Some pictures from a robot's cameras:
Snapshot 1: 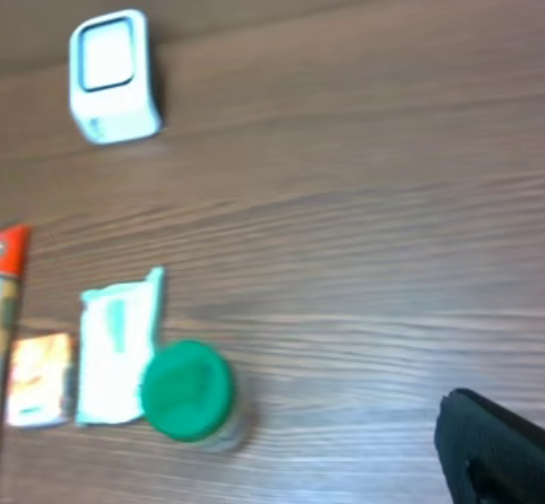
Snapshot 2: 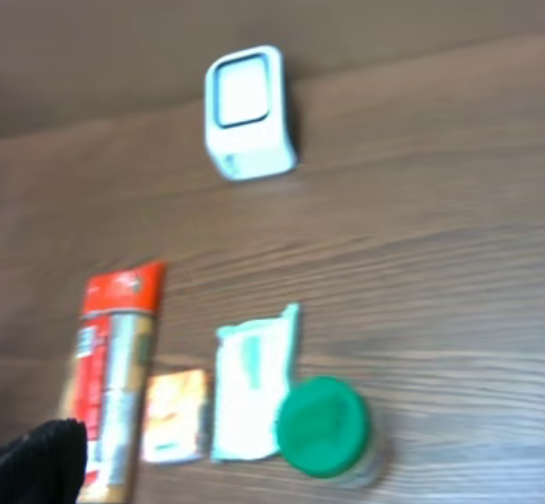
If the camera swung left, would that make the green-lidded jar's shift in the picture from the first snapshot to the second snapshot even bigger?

yes

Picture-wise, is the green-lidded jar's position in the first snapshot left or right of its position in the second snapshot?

left

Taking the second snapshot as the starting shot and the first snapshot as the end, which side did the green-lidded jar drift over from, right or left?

right

